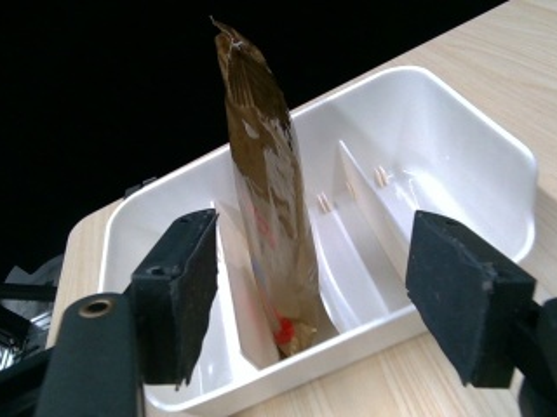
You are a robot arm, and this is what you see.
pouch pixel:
column 265, row 174
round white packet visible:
No.
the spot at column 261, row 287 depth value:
214 mm.
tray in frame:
Yes.
